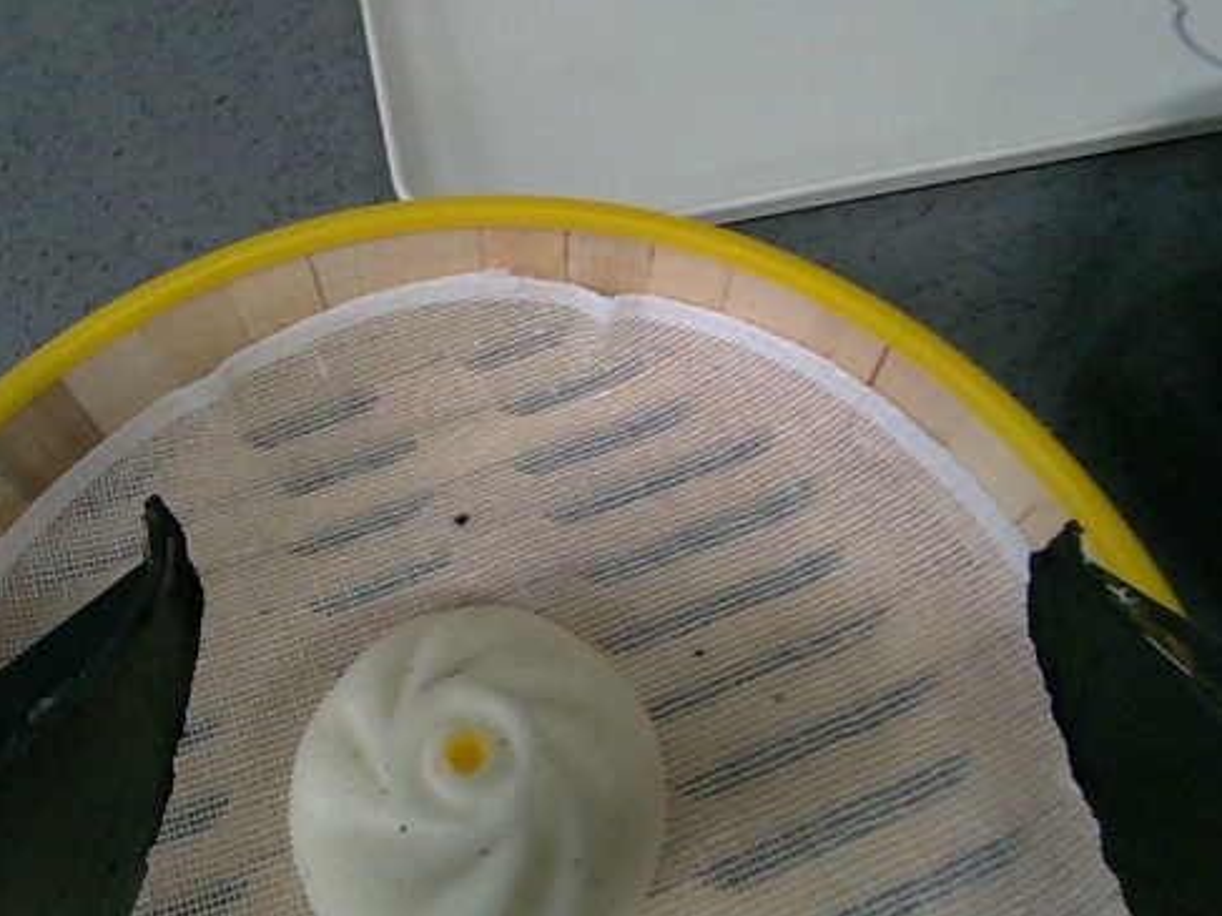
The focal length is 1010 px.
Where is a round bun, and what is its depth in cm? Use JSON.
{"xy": [478, 776], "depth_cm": 14.0}
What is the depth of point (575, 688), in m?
0.15
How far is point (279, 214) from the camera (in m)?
0.28
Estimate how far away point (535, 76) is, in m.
0.31
